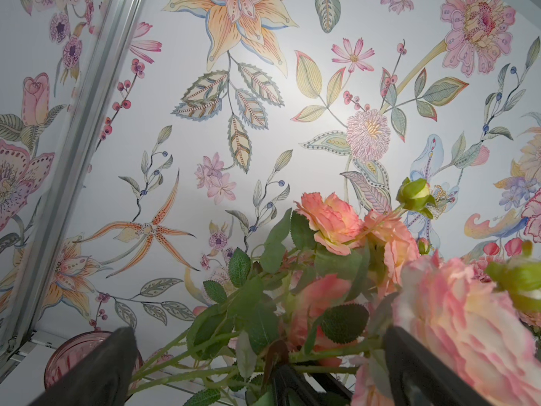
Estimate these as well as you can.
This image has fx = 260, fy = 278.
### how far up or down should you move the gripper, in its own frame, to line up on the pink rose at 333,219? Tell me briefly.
The gripper should go 0.029 metres down.

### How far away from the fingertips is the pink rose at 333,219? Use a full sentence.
The gap between the jaw tips and the pink rose at 333,219 is about 0.147 metres.

